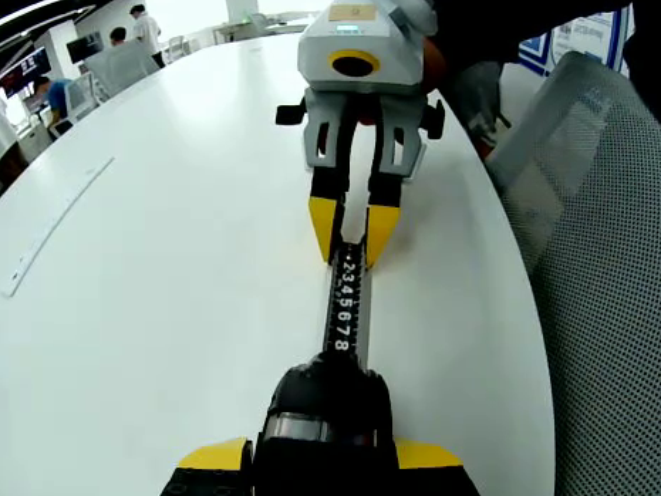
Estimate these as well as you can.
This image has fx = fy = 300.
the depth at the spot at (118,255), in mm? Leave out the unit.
258
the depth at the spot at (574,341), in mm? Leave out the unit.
170
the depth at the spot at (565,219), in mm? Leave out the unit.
222
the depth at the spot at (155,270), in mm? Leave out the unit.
239
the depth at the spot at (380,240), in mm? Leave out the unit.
209
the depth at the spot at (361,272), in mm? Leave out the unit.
217
